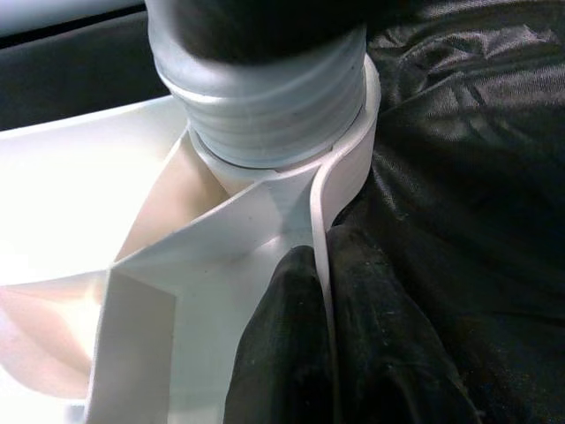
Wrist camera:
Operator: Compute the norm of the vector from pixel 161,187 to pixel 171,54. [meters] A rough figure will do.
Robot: Just about 0.05m.
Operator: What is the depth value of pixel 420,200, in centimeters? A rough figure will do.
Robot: About 12cm.
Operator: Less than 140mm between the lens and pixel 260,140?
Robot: Yes.
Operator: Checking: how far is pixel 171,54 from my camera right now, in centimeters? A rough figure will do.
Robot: Estimated at 8cm.
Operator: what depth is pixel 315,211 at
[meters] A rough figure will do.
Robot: Looks like 0.09m.
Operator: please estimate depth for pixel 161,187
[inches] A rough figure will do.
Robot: Pixel 161,187 sits about 5in away.
